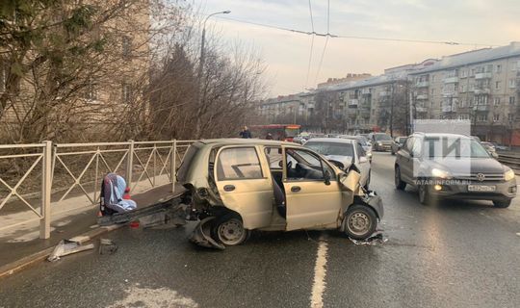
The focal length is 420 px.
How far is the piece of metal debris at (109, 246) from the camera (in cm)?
571.9
